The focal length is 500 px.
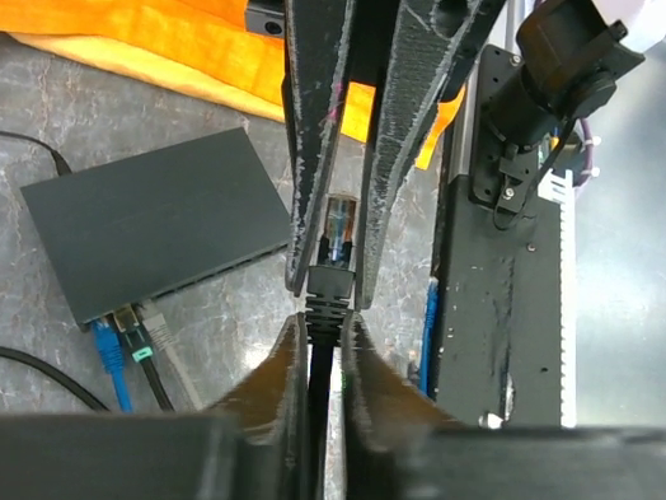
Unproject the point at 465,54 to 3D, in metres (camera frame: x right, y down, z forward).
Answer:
(0.041, -0.060, 0.155)

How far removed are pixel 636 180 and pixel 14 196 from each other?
0.586m

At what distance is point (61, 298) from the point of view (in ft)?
1.058

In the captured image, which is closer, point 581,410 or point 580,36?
point 580,36

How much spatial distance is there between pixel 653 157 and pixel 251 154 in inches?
18.44

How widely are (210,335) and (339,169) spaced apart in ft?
0.583

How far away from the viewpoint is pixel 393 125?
0.123 metres

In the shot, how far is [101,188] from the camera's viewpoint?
1.090ft

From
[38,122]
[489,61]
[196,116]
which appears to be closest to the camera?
[38,122]

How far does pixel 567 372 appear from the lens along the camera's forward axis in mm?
418

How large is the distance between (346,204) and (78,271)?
238 mm

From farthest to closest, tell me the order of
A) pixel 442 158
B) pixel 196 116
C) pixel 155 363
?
pixel 442 158 > pixel 196 116 > pixel 155 363

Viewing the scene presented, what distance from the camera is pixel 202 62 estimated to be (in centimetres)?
40.8

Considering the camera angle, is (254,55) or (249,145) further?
(254,55)

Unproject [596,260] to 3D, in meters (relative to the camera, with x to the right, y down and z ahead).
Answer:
(0.254, 0.010, 0.478)

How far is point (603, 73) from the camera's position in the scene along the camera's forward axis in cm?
37.3

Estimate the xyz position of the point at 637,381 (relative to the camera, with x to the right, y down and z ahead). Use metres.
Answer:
(0.273, 0.117, 0.439)

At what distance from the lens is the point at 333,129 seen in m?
0.126

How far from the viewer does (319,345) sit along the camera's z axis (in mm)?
135

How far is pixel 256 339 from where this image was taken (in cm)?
35.2

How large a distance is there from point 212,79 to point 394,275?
0.218 metres

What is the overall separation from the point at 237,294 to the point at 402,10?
27.5 cm

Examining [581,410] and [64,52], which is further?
[581,410]
